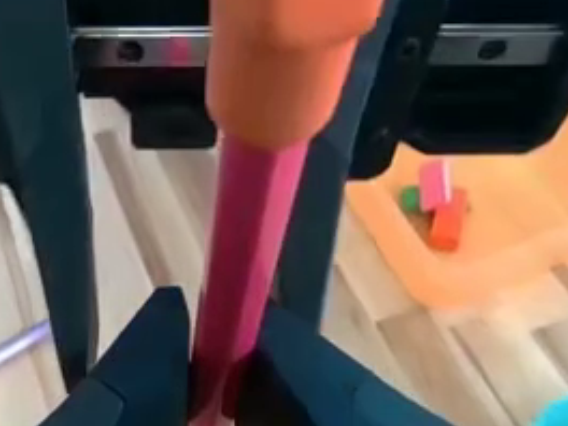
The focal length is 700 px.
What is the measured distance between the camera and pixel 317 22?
0.196 ft

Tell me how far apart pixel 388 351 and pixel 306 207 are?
37.1 centimetres

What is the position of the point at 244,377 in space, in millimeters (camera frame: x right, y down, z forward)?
(-5, 21, 89)

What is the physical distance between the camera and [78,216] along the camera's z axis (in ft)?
0.41

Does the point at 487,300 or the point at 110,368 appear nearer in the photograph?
the point at 110,368

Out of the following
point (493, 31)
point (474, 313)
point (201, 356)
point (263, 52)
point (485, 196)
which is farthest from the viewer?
point (485, 196)

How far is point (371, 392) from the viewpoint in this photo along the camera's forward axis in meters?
0.07

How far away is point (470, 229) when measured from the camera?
55.3 centimetres

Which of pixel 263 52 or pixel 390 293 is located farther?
pixel 390 293

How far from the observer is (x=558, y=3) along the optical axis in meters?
0.16

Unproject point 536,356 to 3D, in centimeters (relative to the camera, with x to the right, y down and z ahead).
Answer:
(16.2, 9.4, 49.8)

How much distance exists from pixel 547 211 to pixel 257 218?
20.94 inches

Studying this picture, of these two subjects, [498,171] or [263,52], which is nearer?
[263,52]

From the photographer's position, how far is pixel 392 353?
0.49m

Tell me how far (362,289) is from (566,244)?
136 millimetres

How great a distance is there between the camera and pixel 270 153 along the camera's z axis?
0.07 meters

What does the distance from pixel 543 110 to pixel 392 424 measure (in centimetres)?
12.5

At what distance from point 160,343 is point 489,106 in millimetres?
124

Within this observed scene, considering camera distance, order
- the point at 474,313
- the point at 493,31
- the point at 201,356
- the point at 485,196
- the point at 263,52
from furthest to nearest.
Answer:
the point at 485,196 > the point at 474,313 > the point at 493,31 > the point at 201,356 > the point at 263,52

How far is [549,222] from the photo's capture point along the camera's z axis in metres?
0.56

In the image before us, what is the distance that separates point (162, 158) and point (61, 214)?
45.8 cm

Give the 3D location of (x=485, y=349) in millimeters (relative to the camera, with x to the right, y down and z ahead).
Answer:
(130, 90, 496)

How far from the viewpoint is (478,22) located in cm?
16.9
